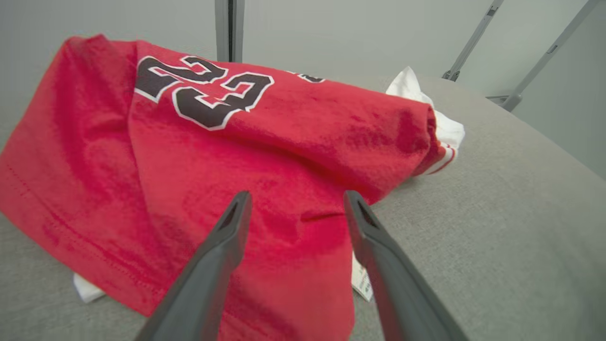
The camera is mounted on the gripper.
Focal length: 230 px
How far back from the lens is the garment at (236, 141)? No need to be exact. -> 16 centimeters
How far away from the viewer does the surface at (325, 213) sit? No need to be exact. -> 16 centimeters
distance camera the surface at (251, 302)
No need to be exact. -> 12 centimeters
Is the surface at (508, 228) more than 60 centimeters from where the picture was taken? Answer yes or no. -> no
